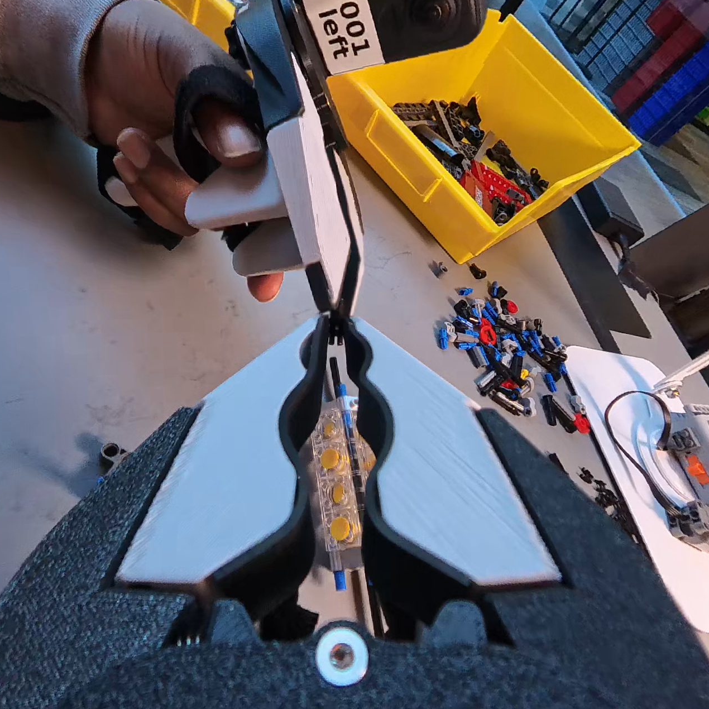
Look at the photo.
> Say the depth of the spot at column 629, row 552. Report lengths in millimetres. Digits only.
68
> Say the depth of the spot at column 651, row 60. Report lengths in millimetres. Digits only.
4276
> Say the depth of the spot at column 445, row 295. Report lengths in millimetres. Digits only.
366
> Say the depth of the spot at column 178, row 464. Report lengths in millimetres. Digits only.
81
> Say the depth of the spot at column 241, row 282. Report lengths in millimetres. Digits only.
270
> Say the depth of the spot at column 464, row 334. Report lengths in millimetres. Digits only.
345
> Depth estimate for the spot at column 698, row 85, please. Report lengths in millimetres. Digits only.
4016
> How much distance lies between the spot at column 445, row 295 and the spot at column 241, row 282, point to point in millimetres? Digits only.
171
